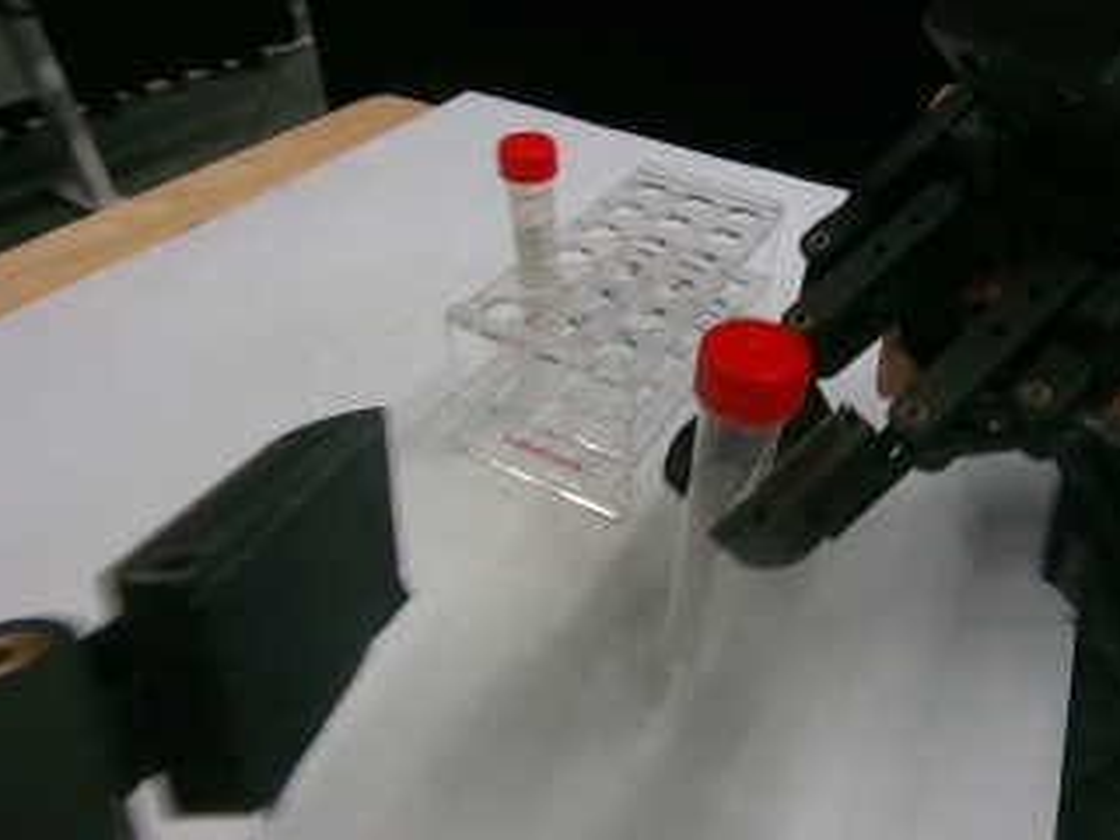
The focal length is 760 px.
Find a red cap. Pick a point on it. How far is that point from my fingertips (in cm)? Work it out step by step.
Where the fingertips would meet: at (715, 471), depth ≈ 11.4 cm
Red cap: at (750, 351), depth ≈ 14.1 cm
Forward = object depth - fingertip depth = 14.1 - 11.4 = 2.7 cm
Right of the fingertips ≈ 0.9 cm
Down from the fingertips ≈ -2.0 cm
Straight-line distance = sqrt(forward^2 + right^2 + down^2) = sqrt(2.7^2 + 0.9^2 + (-2.0)^2) = 3.5 cm
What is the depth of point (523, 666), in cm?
25.6
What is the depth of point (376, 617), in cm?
9.3
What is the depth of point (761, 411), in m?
0.140
